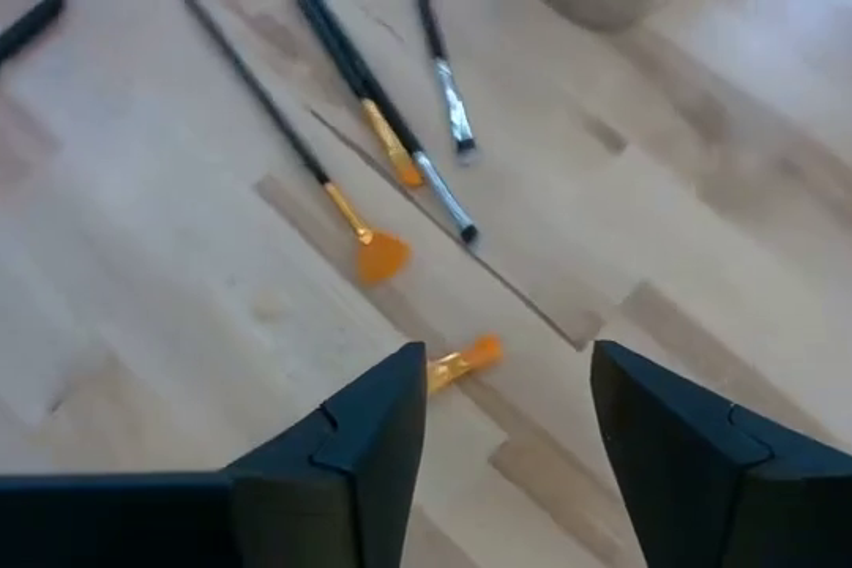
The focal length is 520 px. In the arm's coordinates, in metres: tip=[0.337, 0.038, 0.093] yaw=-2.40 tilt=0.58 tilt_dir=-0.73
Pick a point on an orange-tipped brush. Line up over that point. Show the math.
Orange-tipped brush: at (445, 369)
Spot straight below the gripper: (514, 381)
Gap right in the picture ≈ -0.029 m
Gap up in the picture ≈ 0.004 m
Picture right, in the arm's axes = (cos(yaw), sin(yaw)) = (cos(-2.40), sin(-2.40)) = (-0.737, -0.675)
Picture up, in the arm's axes = (-sin(yaw), cos(yaw)) = (0.675, -0.737)
Move = gap right · picture right + gap up · picture up = -0.029 · (-0.737, -0.675) + 0.004 · (0.675, -0.737) = (0.024, 0.017) m
Target = tip + move = (0.337, 0.038) + (0.024, 0.017) = (0.361, 0.055) m
Distance to move = √(0.024² + 0.017²) = 0.029 m
Lined up before moving (within 0.02 m)? 0.029 ≥ 0.02, so no
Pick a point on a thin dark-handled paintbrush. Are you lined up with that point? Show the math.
Thin dark-handled paintbrush: at (463, 134)
Spot straight below the gripper: (514, 381)
Gap right in the picture ≈ -0.022 m
Gap up in the picture ≈ 0.107 m
Picture right, in the arm's axes = (cos(yaw), sin(yaw)) = (cos(-2.40), sin(-2.40)) = (-0.737, -0.675)
Picture up, in the arm's axes = (-sin(yaw), cos(yaw)) = (0.675, -0.737)
Move = gap right · picture right + gap up · picture up = -0.022 · (-0.737, -0.675) + 0.107 · (0.675, -0.737) = (0.088, -0.064) m
Target = tip + move = (0.337, 0.038) + (0.088, -0.064) = (0.425, -0.026) m
Distance to move = √(0.088² + (-0.064)²) = 0.109 m
Lined up (within 0.02 m)? 0.109 ≥ 0.02, so no
